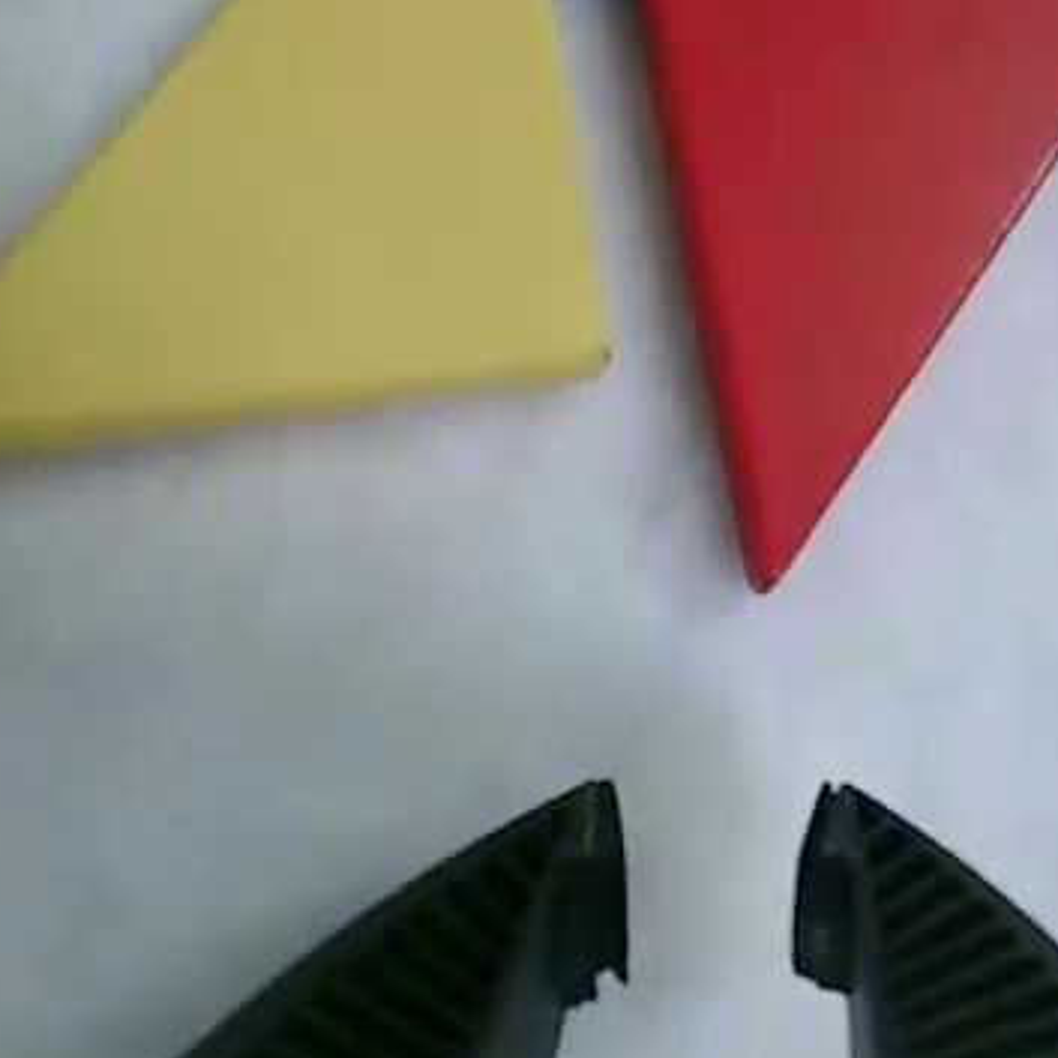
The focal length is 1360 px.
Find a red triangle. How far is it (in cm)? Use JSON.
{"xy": [873, 64], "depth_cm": 14.7}
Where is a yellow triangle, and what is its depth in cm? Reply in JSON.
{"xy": [334, 220], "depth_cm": 13.8}
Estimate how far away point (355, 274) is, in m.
0.138
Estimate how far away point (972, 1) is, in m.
0.150
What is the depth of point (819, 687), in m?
0.148
